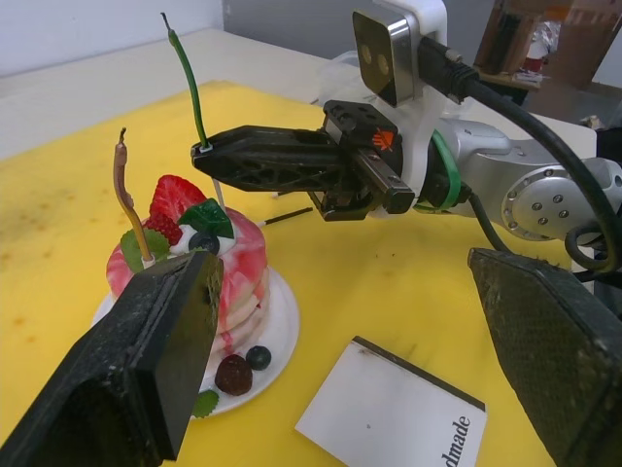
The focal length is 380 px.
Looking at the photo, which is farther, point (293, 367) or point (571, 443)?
point (293, 367)

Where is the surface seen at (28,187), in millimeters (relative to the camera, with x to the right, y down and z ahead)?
(-253, -41, 341)

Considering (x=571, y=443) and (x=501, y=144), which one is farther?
(x=501, y=144)

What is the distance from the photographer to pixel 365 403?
0.676 ft

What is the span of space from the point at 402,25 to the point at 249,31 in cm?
82.3

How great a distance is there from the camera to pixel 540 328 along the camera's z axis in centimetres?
7.2

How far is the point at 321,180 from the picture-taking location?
20.1 cm

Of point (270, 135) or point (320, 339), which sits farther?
point (320, 339)

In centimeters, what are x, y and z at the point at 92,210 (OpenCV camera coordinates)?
(-18.4, -1.9, 32.2)

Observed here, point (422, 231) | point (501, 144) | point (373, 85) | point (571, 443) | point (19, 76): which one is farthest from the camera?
point (19, 76)

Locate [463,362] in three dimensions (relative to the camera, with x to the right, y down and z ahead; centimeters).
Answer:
(9.5, 8.1, 23.9)

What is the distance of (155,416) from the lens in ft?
0.200

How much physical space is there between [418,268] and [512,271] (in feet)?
0.720

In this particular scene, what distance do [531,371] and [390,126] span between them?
0.148 meters

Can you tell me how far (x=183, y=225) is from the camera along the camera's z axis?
18.8 centimetres

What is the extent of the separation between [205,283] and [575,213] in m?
0.245

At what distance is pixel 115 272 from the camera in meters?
0.181

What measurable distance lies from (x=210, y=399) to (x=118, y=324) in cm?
14.6

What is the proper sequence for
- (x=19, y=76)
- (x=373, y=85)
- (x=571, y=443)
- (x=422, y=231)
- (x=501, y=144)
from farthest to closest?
(x=19, y=76) → (x=422, y=231) → (x=501, y=144) → (x=373, y=85) → (x=571, y=443)

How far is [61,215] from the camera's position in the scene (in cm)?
31.5

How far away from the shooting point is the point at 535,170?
231 millimetres

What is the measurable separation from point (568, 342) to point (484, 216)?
0.576 ft

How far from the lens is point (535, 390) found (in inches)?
2.90
